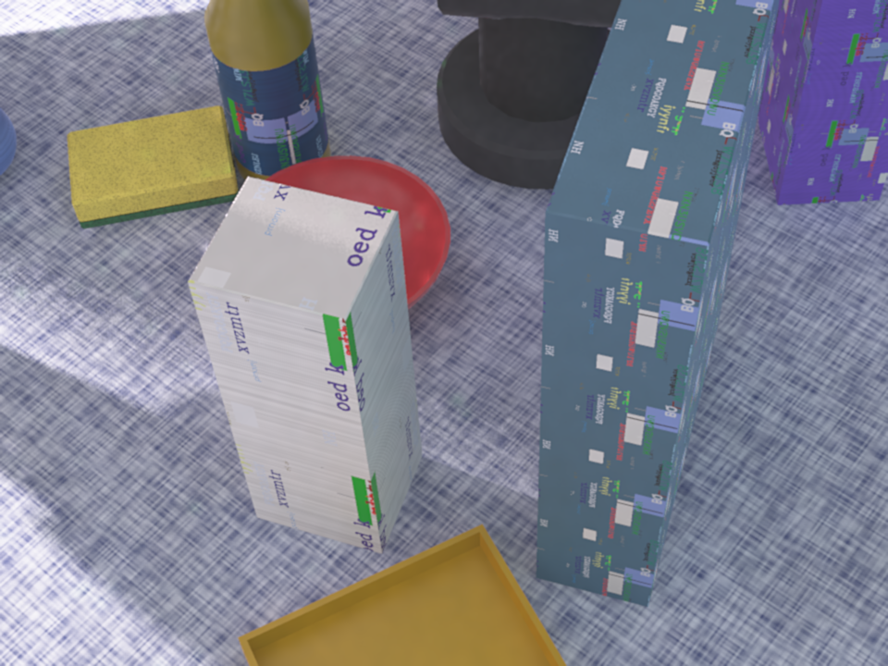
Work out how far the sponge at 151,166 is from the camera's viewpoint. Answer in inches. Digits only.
35.3
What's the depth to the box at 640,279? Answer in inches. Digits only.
20.6
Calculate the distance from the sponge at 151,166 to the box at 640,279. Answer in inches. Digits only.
18.2
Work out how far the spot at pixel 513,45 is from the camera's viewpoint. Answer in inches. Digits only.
33.4
